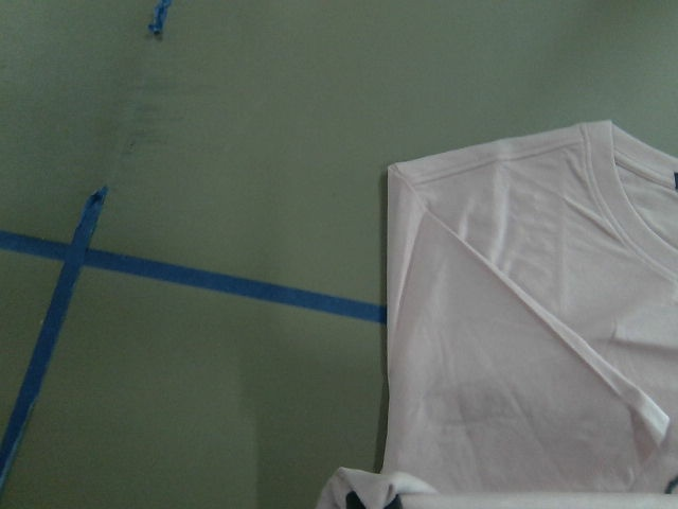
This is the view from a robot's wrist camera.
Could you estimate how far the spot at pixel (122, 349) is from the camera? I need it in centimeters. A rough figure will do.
The depth is 27cm.
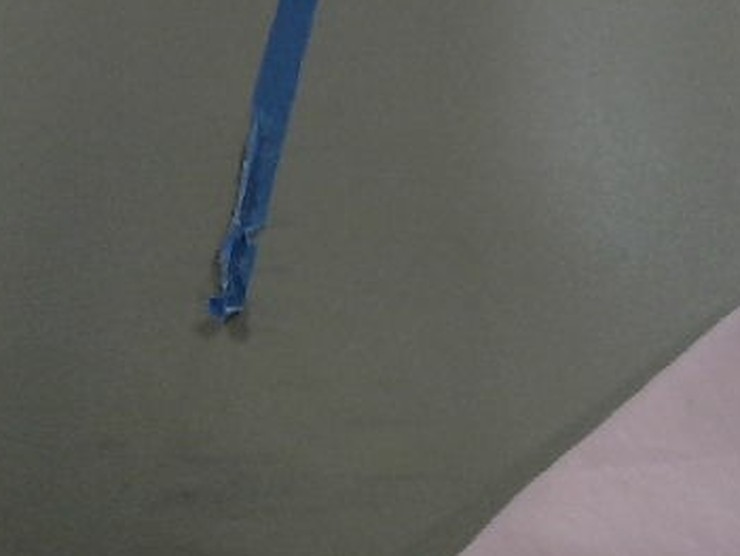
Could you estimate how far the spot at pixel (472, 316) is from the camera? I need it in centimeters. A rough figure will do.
The depth is 22cm.
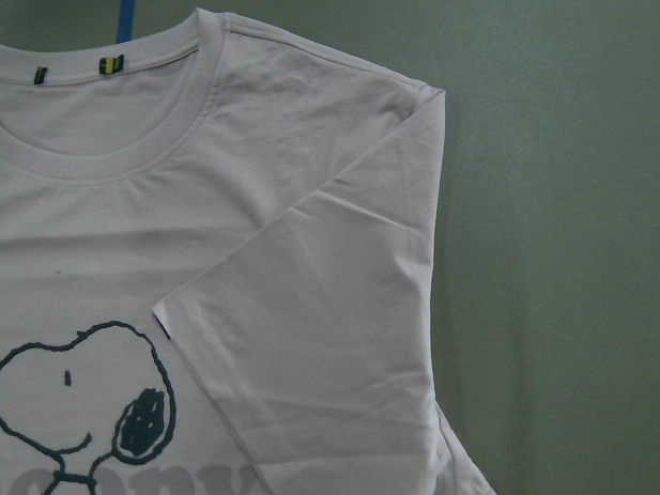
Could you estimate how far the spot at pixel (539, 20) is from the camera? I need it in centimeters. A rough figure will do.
The depth is 29cm.
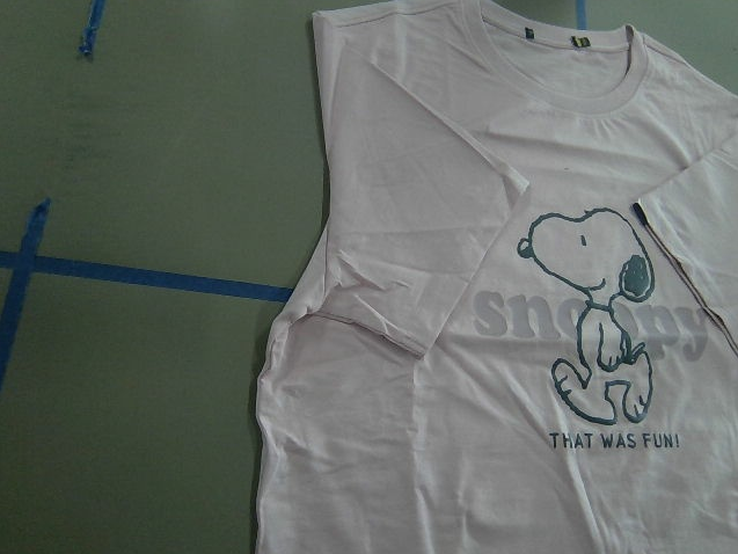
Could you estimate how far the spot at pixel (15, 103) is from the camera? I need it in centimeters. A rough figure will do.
The depth is 34cm.
